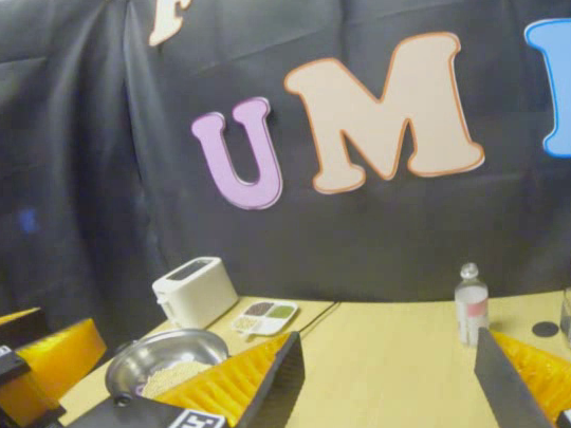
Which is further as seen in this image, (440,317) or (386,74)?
(440,317)

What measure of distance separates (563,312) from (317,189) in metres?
0.60

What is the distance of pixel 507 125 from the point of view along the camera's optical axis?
499 millimetres

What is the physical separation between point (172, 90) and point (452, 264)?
0.91 m

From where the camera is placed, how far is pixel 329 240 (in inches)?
31.67

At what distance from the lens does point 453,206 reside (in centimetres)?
61.1

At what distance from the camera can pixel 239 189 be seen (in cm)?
88.4

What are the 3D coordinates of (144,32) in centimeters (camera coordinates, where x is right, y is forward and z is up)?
(-50.5, 87.3, 62.1)

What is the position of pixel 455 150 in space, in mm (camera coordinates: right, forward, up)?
(313, 566, 136)

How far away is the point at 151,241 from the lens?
3.878 feet

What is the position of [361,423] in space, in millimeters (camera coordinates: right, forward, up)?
(90, 444, -386)

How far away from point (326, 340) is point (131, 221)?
81.8cm

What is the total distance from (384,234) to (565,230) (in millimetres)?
395

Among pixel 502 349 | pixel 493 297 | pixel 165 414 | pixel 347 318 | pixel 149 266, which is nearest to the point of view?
pixel 165 414

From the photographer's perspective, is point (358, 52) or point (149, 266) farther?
point (149, 266)

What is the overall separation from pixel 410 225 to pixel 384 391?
38.7cm

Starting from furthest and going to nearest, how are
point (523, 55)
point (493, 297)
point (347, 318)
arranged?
point (347, 318)
point (493, 297)
point (523, 55)

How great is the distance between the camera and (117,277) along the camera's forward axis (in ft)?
3.64

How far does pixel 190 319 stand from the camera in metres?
0.89

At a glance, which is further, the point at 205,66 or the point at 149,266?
the point at 149,266

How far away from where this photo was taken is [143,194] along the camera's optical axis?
3.775 ft

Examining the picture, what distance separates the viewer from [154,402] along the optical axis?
0.09 meters

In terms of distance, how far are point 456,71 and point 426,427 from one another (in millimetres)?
695
